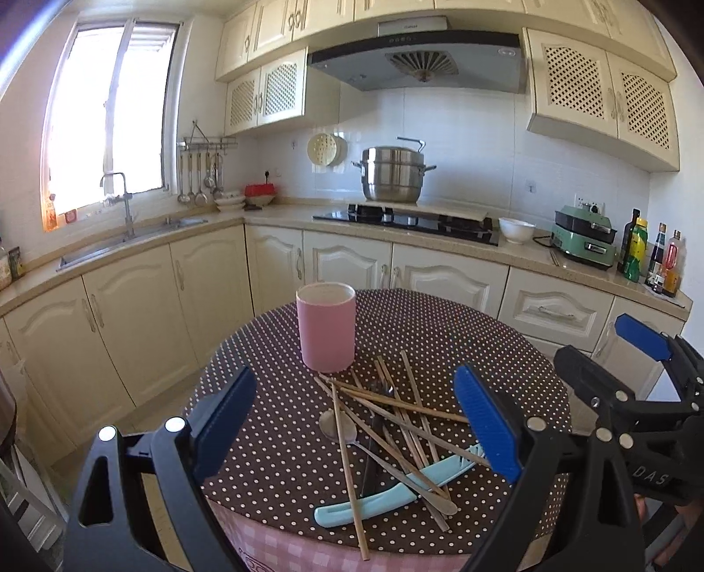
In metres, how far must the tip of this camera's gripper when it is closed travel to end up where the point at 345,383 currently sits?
0.215

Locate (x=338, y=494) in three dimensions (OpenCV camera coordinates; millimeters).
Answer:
(-16, 190, 206)

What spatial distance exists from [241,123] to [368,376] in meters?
1.781

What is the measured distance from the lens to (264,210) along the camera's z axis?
1.488 meters

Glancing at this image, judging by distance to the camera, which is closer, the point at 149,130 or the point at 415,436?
the point at 415,436

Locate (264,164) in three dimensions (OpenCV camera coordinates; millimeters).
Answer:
(-684, -990, 1813)

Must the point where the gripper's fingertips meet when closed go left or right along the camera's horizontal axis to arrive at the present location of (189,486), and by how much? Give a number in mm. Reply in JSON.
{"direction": "left", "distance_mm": 41}

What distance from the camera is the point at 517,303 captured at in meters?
0.765

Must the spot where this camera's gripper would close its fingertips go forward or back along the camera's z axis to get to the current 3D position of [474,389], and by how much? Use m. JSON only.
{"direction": "back", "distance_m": 0.036}

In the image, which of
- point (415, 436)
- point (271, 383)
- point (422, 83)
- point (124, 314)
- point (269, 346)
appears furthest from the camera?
point (422, 83)

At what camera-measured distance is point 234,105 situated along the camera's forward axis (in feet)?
4.524

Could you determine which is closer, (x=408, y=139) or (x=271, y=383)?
(x=271, y=383)

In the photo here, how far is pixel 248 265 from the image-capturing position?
138.1 cm

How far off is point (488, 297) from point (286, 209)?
3.821 feet

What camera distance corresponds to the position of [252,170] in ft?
5.915

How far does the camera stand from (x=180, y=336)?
1.085 m

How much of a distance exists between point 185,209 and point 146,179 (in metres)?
0.358

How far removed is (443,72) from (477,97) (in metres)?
0.235

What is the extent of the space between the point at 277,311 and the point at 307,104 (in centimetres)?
122.6

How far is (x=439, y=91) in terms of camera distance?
1074mm

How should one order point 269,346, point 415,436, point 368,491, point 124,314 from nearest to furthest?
point 368,491, point 415,436, point 269,346, point 124,314

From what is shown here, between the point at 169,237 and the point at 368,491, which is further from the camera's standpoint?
the point at 169,237

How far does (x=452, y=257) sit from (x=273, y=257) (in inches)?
32.64

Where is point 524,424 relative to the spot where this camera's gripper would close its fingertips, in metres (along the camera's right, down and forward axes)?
(0.055, 0.007, -0.063)

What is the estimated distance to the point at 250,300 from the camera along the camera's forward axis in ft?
4.757

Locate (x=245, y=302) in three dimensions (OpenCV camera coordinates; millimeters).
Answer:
(-607, 45, 1428)

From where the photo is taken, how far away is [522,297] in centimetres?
74.9
